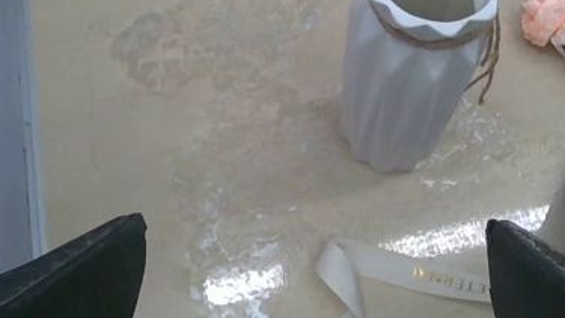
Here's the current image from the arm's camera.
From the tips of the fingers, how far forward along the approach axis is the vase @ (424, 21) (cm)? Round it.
Roughly 14 centimeters ahead of the tips.
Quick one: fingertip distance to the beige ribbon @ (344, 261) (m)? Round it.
Distance is 0.31 meters.
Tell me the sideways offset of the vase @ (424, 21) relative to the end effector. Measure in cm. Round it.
4 centimeters right to line up with the vase @ (424, 21).
